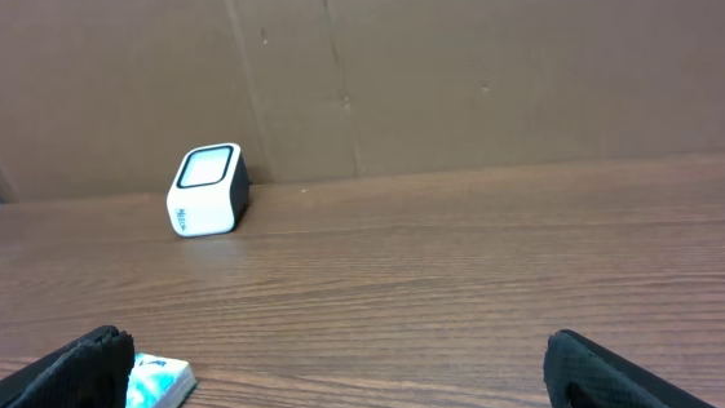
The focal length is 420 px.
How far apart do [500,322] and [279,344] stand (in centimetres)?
18.6

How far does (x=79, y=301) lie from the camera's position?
1.531ft

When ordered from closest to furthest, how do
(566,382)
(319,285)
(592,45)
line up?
(566,382) < (319,285) < (592,45)

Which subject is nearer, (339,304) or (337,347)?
(337,347)

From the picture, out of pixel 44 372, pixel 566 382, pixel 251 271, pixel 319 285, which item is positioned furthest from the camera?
pixel 251 271

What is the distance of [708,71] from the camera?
0.514 metres

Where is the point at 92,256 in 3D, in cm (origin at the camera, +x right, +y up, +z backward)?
(-37.5, -7.3, -56.5)

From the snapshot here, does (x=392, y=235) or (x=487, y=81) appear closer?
(x=392, y=235)

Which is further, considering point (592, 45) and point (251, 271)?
point (592, 45)

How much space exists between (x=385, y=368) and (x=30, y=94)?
31.84 inches

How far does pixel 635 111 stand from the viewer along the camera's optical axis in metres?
0.551

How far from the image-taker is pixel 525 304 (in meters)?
0.360

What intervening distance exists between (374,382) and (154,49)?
59.6cm

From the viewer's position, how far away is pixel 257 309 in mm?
408

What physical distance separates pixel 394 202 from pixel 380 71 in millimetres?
185

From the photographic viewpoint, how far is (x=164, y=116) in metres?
0.688

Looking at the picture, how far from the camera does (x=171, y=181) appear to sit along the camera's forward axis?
75.1 centimetres

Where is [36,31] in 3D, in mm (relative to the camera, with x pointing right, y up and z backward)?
(-539, 286, -661)

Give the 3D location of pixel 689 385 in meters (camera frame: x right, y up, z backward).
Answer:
(0.207, -0.115, -0.274)

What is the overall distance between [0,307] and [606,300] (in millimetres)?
647

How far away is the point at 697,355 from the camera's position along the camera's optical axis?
292mm

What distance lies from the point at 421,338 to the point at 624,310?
160 mm

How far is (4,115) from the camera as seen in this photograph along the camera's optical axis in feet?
2.495
